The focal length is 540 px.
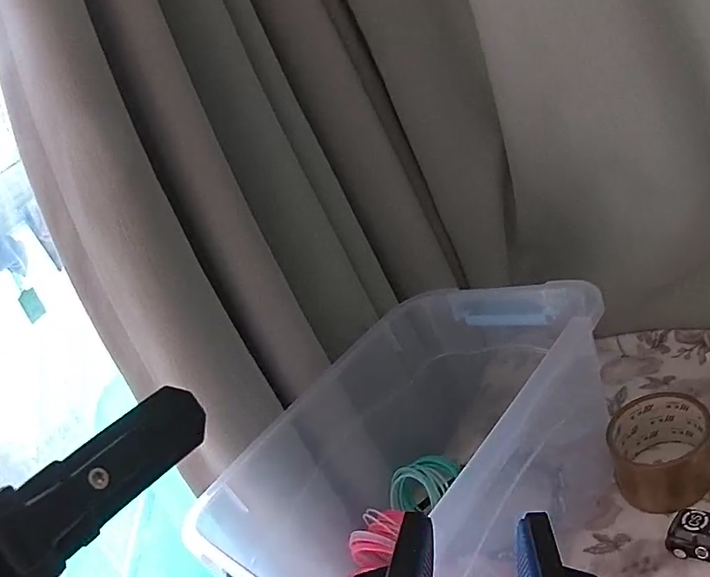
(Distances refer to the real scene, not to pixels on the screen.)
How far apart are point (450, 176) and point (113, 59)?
0.358m

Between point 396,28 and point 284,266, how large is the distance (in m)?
0.261

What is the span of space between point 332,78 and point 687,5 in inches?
13.43

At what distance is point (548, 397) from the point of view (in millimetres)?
286

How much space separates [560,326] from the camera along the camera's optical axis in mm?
386

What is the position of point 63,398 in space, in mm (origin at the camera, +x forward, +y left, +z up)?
(1283, 807, -252)

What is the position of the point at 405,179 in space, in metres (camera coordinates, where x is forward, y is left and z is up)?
(0.575, -0.052, 0.119)

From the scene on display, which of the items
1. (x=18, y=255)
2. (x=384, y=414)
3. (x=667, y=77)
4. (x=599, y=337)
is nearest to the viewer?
(x=667, y=77)

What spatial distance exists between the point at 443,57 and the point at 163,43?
0.859 feet

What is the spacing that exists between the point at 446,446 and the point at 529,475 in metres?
0.224

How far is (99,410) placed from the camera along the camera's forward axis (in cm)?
133.8

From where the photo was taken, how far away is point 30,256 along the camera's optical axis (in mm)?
1243

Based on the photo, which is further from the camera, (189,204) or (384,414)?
(384,414)

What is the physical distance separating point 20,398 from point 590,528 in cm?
138.1

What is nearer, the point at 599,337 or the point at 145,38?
the point at 145,38

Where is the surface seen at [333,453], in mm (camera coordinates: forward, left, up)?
(425, 20, -134)

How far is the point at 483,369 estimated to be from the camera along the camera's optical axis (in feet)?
1.566

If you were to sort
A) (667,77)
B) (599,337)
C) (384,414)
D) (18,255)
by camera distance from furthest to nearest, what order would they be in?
(18,255)
(599,337)
(384,414)
(667,77)

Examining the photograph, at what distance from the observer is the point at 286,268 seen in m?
0.497

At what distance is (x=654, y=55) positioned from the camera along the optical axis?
0.357 m

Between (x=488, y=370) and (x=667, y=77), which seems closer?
(x=667, y=77)

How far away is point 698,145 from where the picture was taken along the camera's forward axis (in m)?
0.381

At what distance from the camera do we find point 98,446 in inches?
4.51
